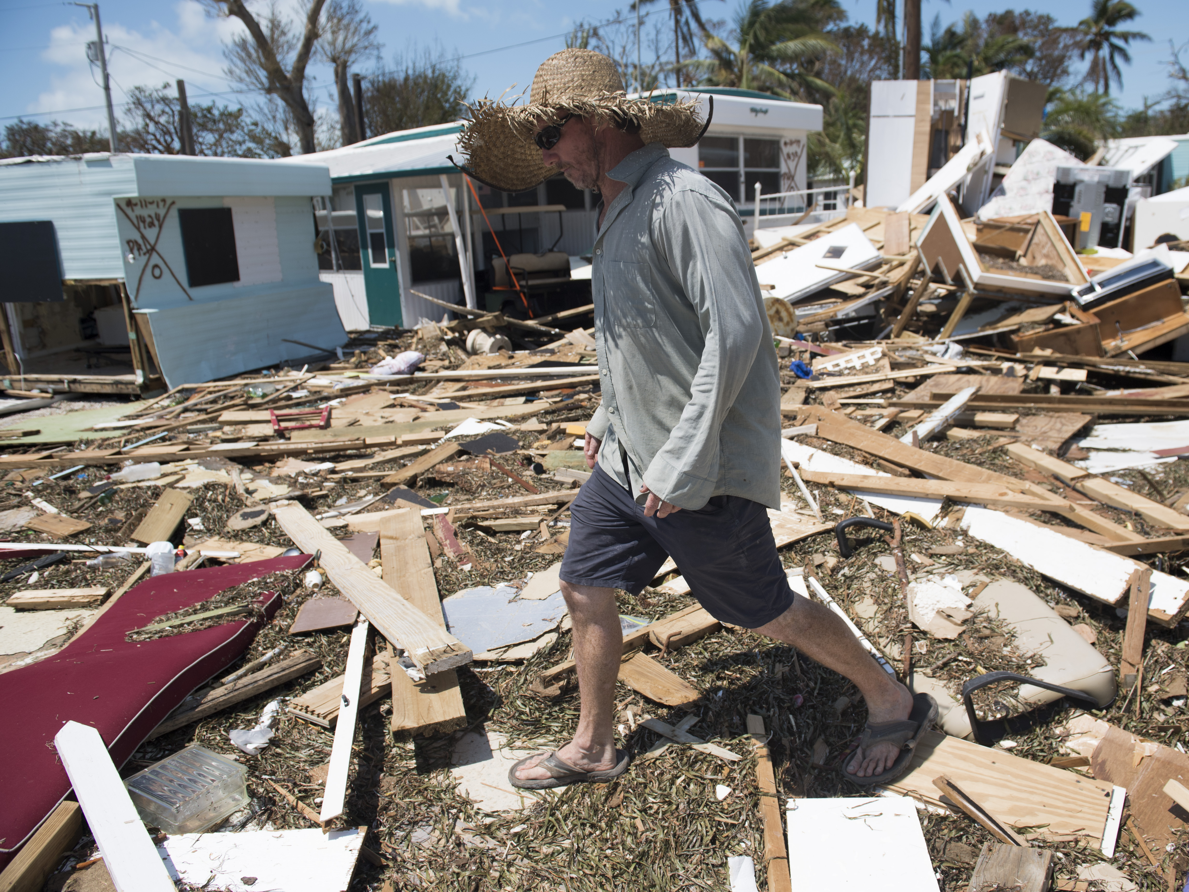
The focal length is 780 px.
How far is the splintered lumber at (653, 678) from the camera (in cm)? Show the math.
Endpoints: (626, 656), (695, 699)
True size ≈ 31.5 cm
Apparent size = sqrt((695 - 626)^2 + (699 - 656)^2) = 81 px
Distance from the camera = focal length * true size / apparent size = 780 * 31.5 / 81 = 303.3 cm
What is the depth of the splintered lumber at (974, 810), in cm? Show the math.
Endpoints: (934, 778), (1021, 846)
True size ≈ 33.0 cm
Apparent size = sqrt((1021 - 934)^2 + (846 - 778)^2) = 110 px
Distance from the camera = focal length * true size / apparent size = 780 * 33.0 / 110 = 234.0 cm
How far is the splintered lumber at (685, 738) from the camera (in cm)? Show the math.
Endpoints: (645, 754), (742, 757)
True size ≈ 34.2 cm
Apparent size = sqrt((742 - 645)^2 + (757 - 754)^2) = 97 px
Distance from the camera = focal length * true size / apparent size = 780 * 34.2 / 97 = 275.0 cm
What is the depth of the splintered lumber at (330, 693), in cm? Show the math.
Endpoints: (287, 710), (389, 657)
True size ≈ 43.5 cm
Apparent size = sqrt((389 - 287)^2 + (710 - 657)^2) = 115 px
Distance from the camera = focal length * true size / apparent size = 780 * 43.5 / 115 = 295.0 cm
